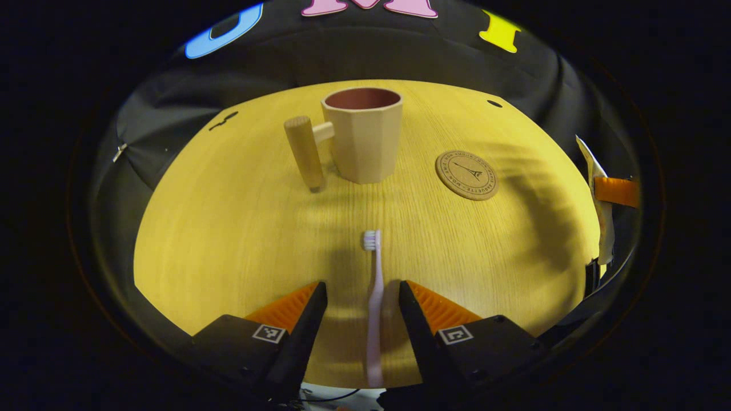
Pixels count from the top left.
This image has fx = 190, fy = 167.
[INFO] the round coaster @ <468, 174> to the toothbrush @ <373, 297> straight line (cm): 21
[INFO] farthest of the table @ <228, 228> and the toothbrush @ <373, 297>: table
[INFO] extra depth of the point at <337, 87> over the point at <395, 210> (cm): 20
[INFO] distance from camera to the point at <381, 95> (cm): 15
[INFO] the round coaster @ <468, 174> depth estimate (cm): 22
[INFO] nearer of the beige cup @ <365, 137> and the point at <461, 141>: beige cup @ <365, 137>
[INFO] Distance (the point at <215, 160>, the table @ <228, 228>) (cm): 21
